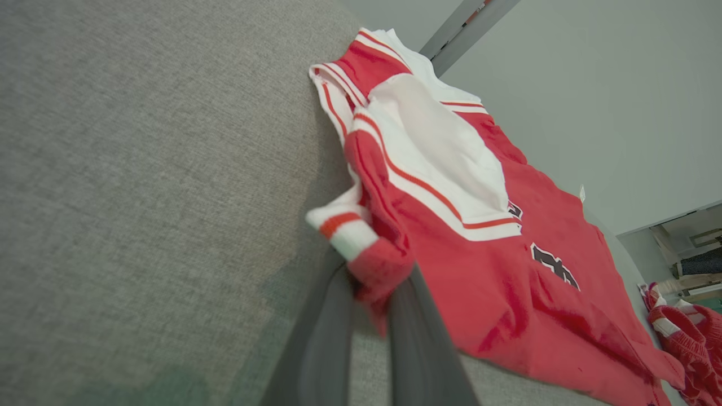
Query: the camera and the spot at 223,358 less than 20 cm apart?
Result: Yes.
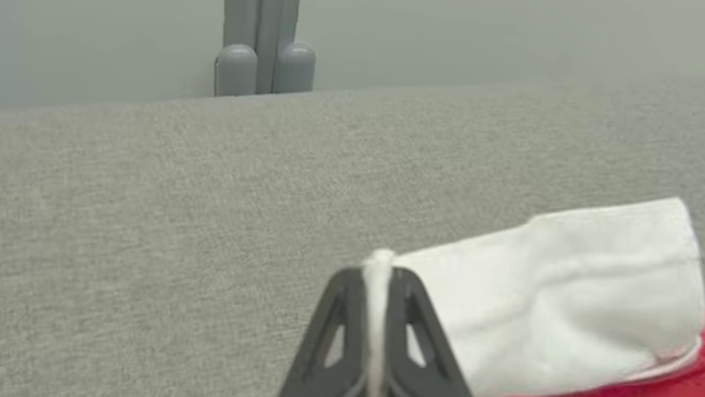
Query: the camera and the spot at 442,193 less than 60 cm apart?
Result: Yes.
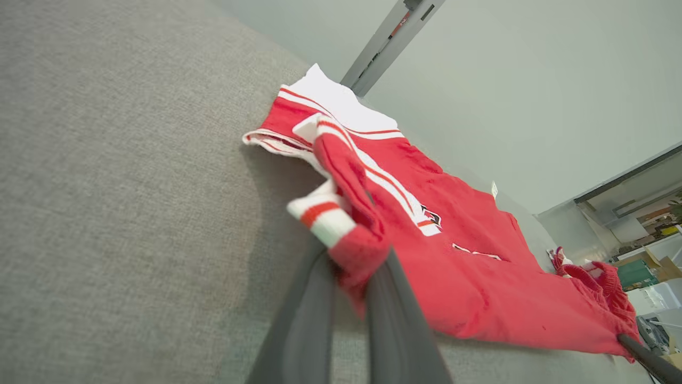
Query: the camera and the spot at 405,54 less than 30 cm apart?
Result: No.
